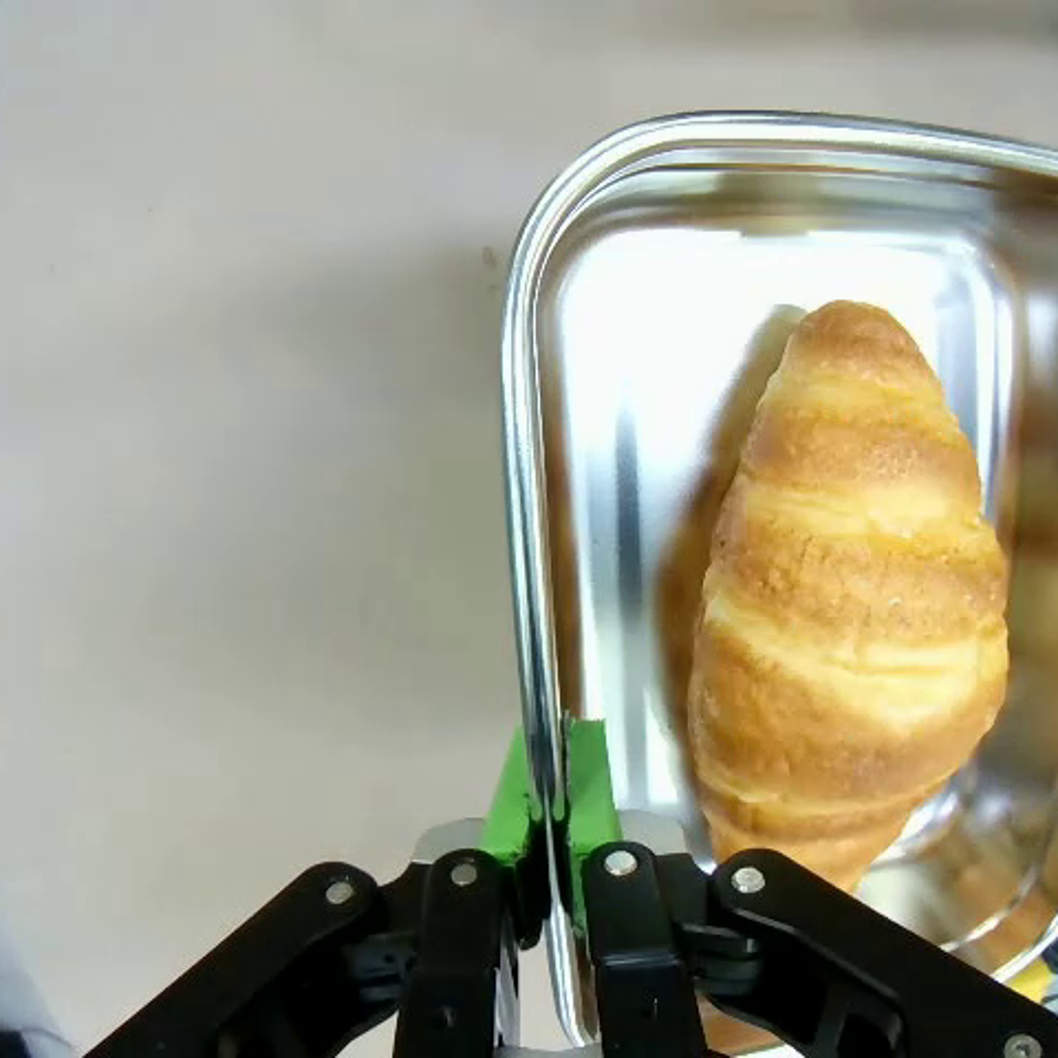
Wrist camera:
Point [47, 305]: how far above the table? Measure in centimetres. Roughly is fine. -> 0
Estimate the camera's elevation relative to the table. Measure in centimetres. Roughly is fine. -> 33
